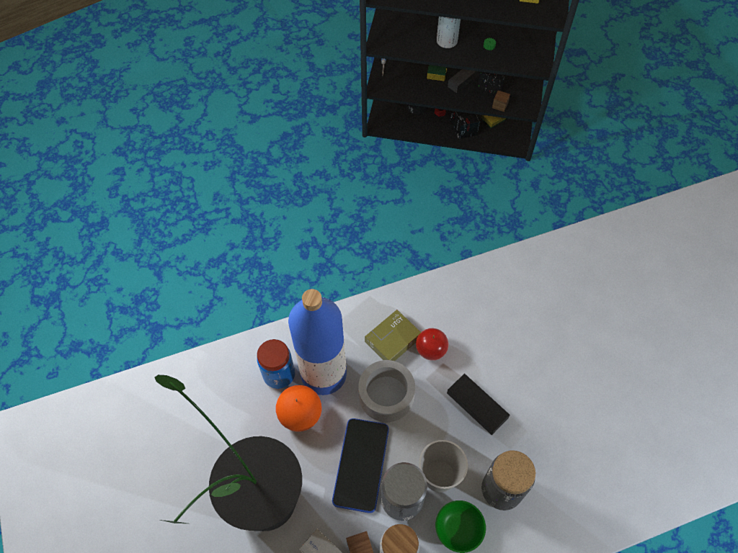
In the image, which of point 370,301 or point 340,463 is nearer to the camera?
point 340,463

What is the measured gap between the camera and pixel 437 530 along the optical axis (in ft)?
3.941

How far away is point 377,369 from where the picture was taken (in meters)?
1.322

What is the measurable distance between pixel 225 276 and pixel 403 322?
3.421 ft

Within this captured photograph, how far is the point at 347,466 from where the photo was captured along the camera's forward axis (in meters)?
1.272

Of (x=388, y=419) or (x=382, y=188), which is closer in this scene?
(x=388, y=419)

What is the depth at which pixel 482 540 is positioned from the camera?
1.192 meters

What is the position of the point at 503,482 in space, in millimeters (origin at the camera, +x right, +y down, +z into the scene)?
(214, 327, 1137)

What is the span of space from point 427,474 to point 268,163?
1522mm

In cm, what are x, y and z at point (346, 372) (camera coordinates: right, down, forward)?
(-4.3, 18.2, 135.3)

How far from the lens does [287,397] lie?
1266 millimetres

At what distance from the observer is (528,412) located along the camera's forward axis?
132.8 cm

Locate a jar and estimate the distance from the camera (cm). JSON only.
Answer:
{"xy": [275, 363], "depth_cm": 126.9}

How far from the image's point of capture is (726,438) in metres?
1.301

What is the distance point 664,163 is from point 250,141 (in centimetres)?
146.5

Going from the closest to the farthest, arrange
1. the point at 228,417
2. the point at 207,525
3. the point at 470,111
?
1. the point at 207,525
2. the point at 228,417
3. the point at 470,111

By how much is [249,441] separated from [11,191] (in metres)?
1.747

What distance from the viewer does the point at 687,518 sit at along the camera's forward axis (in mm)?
1233
